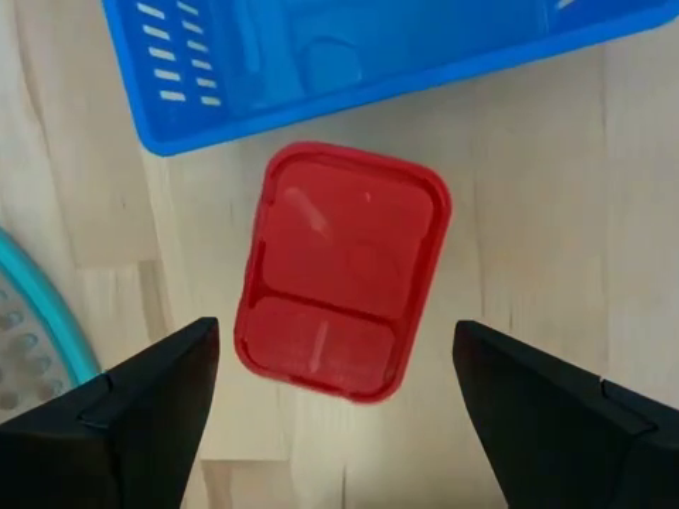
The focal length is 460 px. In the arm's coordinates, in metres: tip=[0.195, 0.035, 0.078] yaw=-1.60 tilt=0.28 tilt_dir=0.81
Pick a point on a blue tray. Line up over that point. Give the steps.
Blue tray: pixel (402, 57)
Going straight down, the gripper lands at: (339, 326)
Offset right in the picture ≈ 0.016 m
Offset up in the picture ≈ 0.085 m
Picture right, in the arm's axes = (cos(yaw), sin(yaw)) = (cos(-1.60), sin(-1.60)) = (-0.029, -1.000)
Picture up, in the arm's axes = (-sin(yaw), cos(yaw)) = (1.000, -0.029)
Move = offset right × picture right + offset up × picture up = 0.016 × (-0.029, -1.000) + 0.085 × (1.000, -0.029) = (0.085, -0.018) m
Target = tip + move = (0.195, 0.035) + (0.085, -0.018) = (0.280, 0.017) m
Distance to move = √(0.085² + (-0.018)²) = 0.087 m
Lined up already (within 0.02 m)? 0.087 ≥ 0.02, so no
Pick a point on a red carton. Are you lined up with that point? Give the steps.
Red carton: pixel (341, 267)
Going straight down, the gripper lands at: (339, 326)
Offset right in the picture ≈ 0.001 m
Offset up in the picture ≈ 0.016 m
Picture right, in the arm's axes = (cos(yaw), sin(yaw)) = (cos(-1.60), sin(-1.60)) = (-0.029, -1.000)
Picture up, in the arm's axes = (-sin(yaw), cos(yaw)) = (1.000, -0.029)
Move = offset right × picture right + offset up × picture up = 0.001 × (-0.029, -1.000) + 0.016 × (1.000, -0.029) = (0.016, -0.001) m
Target = tip + move = (0.195, 0.035) + (0.016, -0.001) = (0.211, 0.034) m
Distance to move = √(0.016² + (-0.001)²) = 0.016 m
Lined up (within 0.02 m)? 0.016 < 0.02, so yes
